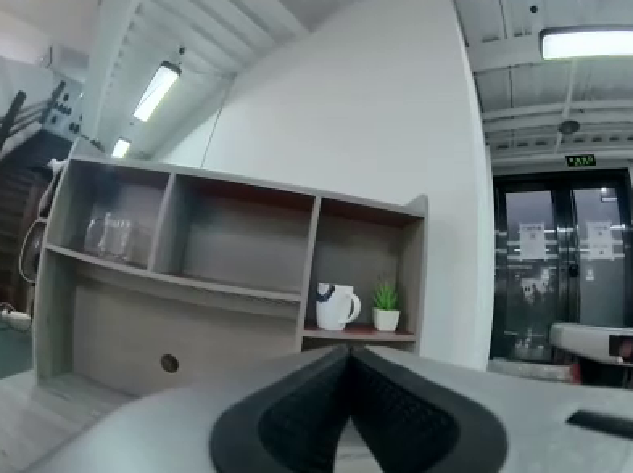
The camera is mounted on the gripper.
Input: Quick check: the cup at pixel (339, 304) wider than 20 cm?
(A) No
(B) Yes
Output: (A) No
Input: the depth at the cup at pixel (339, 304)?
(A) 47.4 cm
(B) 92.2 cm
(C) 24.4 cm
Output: (A) 47.4 cm
